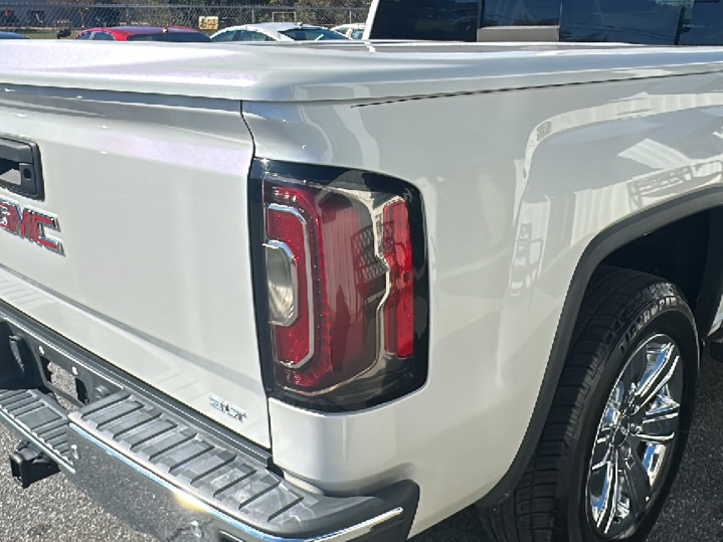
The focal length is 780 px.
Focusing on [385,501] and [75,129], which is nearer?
[385,501]

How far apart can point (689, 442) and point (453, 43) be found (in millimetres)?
1847

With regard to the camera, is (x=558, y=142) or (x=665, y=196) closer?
(x=558, y=142)

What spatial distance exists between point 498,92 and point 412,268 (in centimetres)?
41

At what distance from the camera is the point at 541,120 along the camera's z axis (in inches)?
65.7

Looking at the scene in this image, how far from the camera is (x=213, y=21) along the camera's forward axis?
2296cm

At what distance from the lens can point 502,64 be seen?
64.3 inches

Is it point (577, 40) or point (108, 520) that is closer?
point (108, 520)

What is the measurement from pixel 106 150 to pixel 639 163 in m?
1.30

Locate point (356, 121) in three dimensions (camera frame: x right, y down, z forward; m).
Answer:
(-0.01, -0.26, 1.37)

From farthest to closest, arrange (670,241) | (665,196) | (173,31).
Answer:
(173,31), (670,241), (665,196)

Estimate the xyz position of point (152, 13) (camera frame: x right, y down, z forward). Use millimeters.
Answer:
(-7219, -8927, 27314)

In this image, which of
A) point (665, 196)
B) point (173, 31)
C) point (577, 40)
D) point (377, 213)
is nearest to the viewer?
point (377, 213)

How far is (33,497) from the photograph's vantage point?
2.83 metres

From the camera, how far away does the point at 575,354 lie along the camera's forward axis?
200 centimetres

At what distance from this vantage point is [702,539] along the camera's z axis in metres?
2.56

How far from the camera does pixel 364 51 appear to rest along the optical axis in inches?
82.0

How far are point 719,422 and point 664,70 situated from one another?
1.86 meters

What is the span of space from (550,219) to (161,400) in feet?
3.25

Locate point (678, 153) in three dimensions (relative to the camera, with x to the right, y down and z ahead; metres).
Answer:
(0.88, -0.33, 2.16)

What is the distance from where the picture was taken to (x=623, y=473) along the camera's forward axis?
2.36 metres

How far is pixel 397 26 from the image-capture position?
4155mm

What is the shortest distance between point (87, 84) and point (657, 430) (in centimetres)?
193
